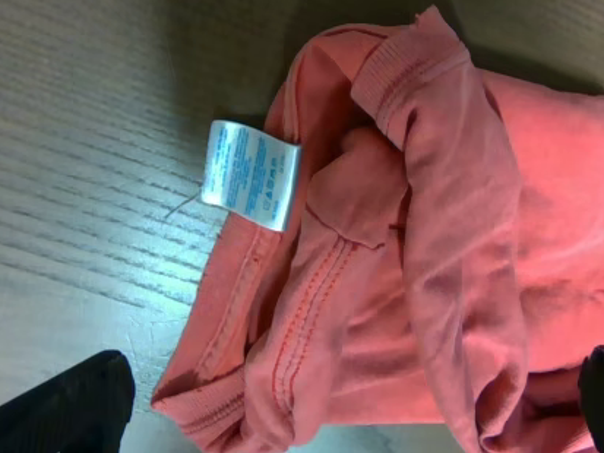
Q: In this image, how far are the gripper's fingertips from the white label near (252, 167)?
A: About 3.6 inches from the white label near (252, 167).
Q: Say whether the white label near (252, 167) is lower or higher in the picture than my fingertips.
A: The white label near (252, 167) is higher in the picture.
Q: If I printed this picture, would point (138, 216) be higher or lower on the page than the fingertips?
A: Point (138, 216) is higher in the picture.
